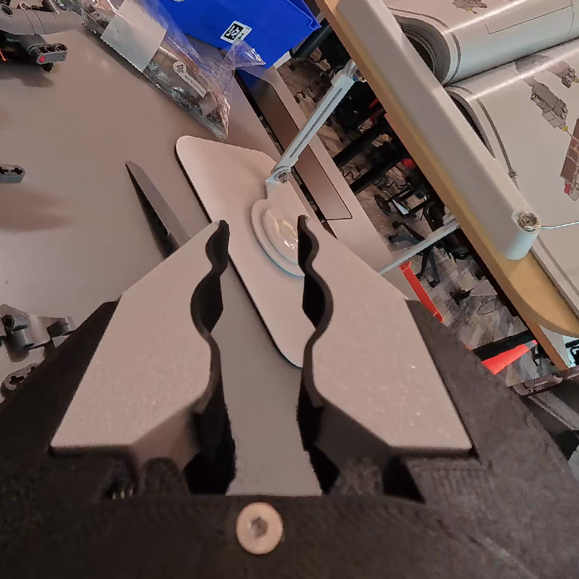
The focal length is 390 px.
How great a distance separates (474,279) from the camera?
517.5 centimetres

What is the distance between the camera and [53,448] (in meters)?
0.062

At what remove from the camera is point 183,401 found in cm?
7.0

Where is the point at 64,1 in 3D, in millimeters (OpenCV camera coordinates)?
(-179, -230, 277)

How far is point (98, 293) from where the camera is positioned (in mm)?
202

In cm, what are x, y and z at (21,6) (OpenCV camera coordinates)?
(-17.5, -18.6, 22.7)

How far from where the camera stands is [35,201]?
19.7cm

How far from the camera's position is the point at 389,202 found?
3905 mm

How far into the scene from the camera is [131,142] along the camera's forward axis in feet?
0.911

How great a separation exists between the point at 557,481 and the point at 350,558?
0.036m

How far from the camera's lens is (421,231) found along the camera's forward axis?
434.6cm

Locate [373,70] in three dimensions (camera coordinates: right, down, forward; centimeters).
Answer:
(5.7, -15.3, 26.0)

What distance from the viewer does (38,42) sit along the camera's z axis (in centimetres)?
22.2
